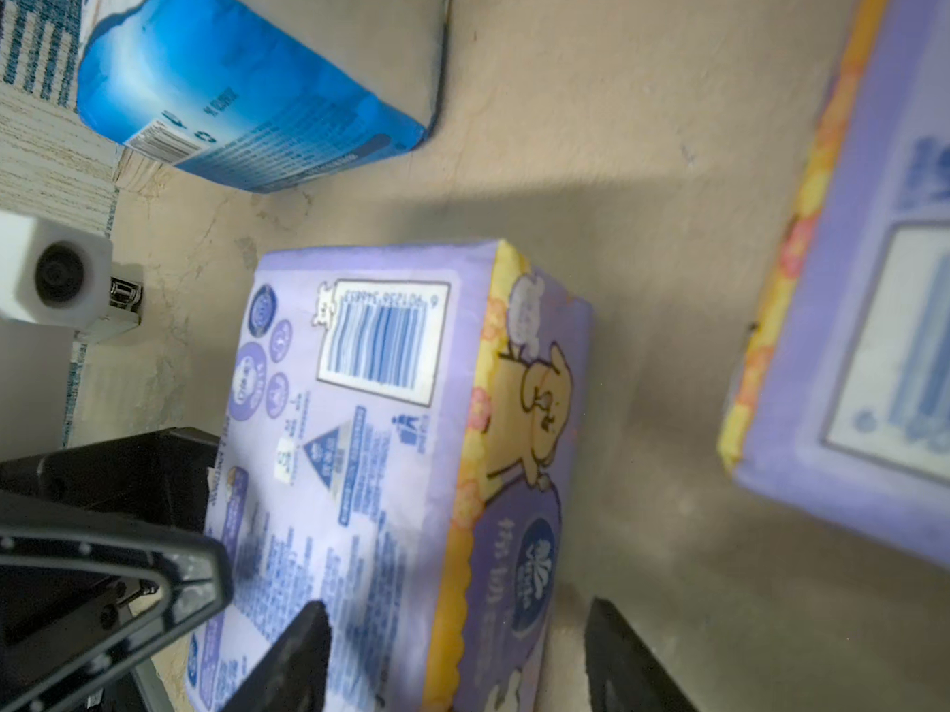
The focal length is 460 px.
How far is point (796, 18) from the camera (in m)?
0.11
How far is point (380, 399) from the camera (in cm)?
10.4
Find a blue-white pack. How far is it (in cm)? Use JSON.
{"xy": [263, 75], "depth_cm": 14.3}
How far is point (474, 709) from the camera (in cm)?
10.0
